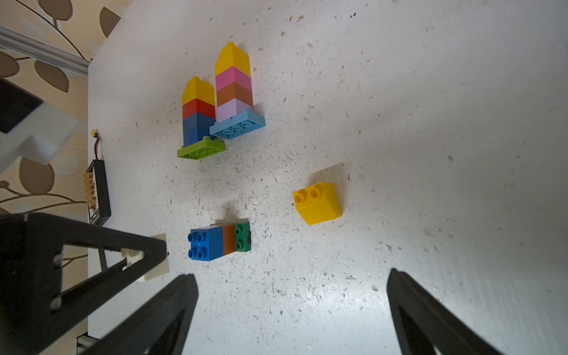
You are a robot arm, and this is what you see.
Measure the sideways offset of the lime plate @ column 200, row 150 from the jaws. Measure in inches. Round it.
Just about 5 in to the left.
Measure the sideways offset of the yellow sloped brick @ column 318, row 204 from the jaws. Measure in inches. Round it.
Just about 1 in to the right.
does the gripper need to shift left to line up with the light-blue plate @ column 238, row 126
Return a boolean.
True
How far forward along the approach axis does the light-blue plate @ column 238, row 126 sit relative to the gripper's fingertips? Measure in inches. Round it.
7 in or so.
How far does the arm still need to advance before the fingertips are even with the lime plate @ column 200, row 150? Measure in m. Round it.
0.19 m or so.
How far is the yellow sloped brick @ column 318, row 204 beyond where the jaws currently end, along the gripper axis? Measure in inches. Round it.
Still 3 in.
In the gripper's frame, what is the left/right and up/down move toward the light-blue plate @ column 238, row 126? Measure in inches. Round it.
Move 2 in to the left and 1 in up.
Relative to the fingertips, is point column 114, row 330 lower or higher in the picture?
Point column 114, row 330 is lower in the picture.
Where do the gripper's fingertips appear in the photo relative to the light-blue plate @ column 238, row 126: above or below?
In the photo, the gripper's fingertips are below the light-blue plate @ column 238, row 126.
